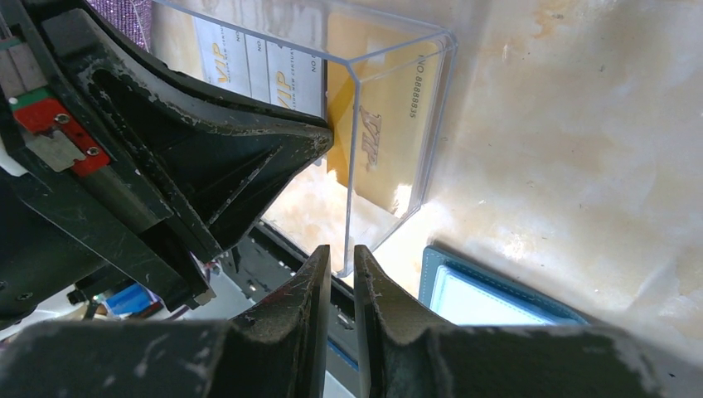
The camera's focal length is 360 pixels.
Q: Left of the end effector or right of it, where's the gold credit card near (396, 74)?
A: right
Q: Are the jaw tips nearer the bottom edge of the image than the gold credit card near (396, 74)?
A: Yes
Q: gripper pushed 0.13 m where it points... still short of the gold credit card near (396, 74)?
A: No
